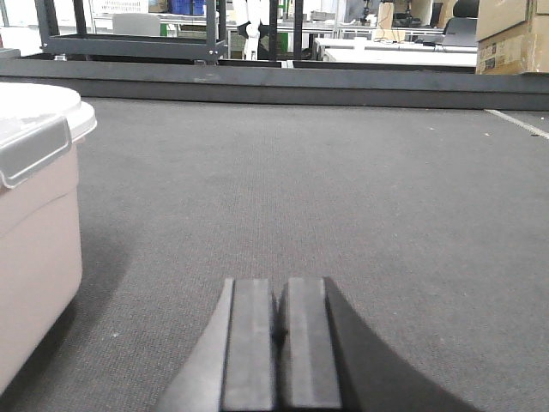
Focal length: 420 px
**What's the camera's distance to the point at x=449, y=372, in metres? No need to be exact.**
0.27 m from the camera.

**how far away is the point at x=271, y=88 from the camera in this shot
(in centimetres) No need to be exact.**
It's 95 cm away.

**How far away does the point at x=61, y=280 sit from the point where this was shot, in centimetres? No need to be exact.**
It's about 29 cm away.

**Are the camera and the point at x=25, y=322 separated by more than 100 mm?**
Yes.

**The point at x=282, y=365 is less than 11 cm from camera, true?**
Yes.

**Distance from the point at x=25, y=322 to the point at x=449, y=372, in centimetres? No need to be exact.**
Somewhere around 26 cm.

